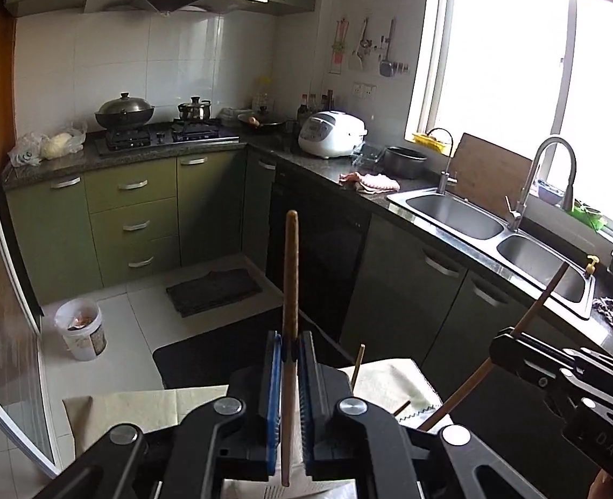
Estimate the depth separation of the spot at pixel (143, 258) relative to the spot at pixel (431, 205).
(1) 0.3 meters (2) 0.2 meters
=> 1
camera to the spot at pixel (77, 235) distance pls
(1) 5.7 meters (2) 2.2 meters (3) 3.5 meters (4) 1.3 meters
=> 4
From where the camera sits, does the spot at pixel (469, 215) lie nearer than the spot at pixel (99, 101)?
(1) No (2) Yes
=> 2
